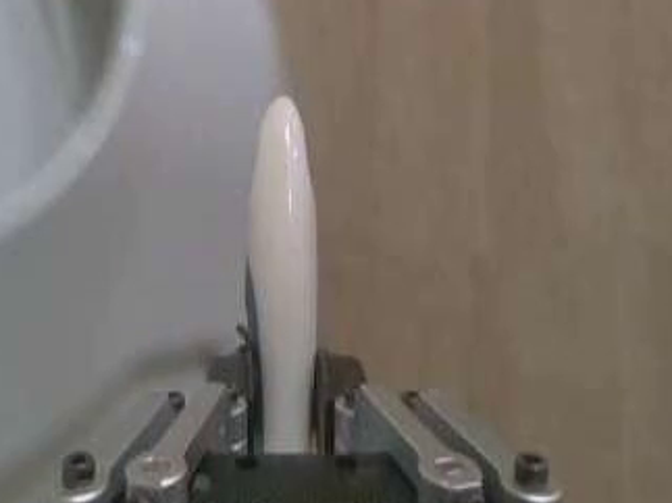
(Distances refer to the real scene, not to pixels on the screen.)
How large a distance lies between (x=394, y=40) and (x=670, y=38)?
0.205 meters

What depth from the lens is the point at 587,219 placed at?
49.5 cm

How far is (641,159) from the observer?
47.5 centimetres

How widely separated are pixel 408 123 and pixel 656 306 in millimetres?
206

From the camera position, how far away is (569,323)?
0.504 m

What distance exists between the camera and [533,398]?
517 millimetres

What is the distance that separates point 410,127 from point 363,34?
0.079 meters

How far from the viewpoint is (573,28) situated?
1.626ft

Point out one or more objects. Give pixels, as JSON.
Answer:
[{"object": "single white handle", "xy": [279, 250]}]

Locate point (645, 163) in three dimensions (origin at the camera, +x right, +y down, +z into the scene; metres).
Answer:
(0.204, -0.046, 0.474)

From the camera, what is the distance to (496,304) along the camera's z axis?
0.530m

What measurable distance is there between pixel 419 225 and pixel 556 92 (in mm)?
131

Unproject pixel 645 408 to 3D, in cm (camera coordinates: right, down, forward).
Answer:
(20.1, 7.6, 47.9)

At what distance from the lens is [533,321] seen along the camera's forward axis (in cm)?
51.7

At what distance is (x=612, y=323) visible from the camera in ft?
1.601
